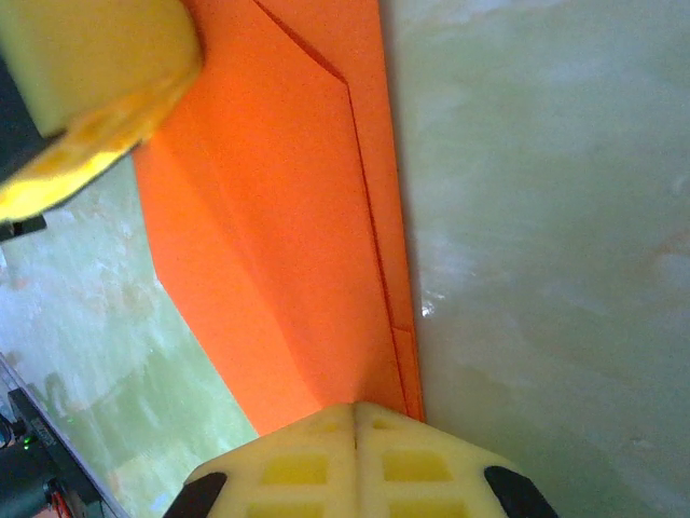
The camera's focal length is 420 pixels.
* **the spot at pixel (261, 396) observed depth:** 12 centimetres
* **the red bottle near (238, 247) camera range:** Red bottle not found
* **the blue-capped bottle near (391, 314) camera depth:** Blue-capped bottle not found
* **the spot at pixel (457, 346) depth (from camera):** 7 centimetres
